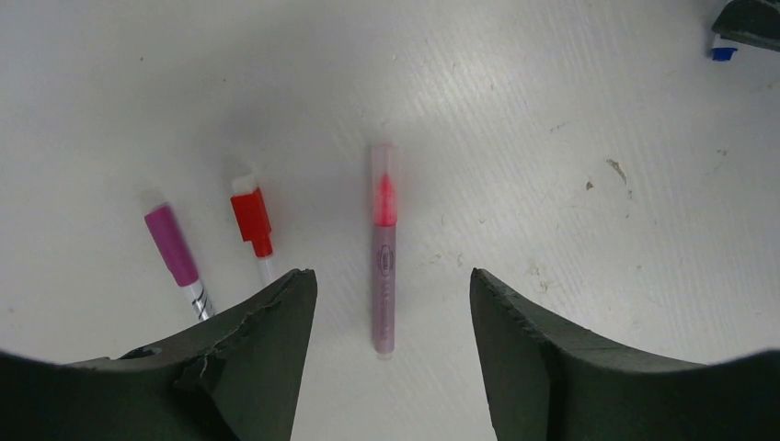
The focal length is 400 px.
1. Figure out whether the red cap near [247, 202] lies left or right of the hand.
Hmm, left.
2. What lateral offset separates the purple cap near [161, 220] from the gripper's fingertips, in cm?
About 11.2 cm left, I think.
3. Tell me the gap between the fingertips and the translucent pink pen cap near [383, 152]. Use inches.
It's 2.8 in.
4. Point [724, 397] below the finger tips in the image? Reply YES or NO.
YES.
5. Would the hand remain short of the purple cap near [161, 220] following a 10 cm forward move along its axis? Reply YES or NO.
NO
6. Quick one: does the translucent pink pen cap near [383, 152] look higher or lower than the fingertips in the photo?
The translucent pink pen cap near [383, 152] is higher in the photo.
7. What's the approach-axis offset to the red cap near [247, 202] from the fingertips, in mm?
Around 47 mm to go.
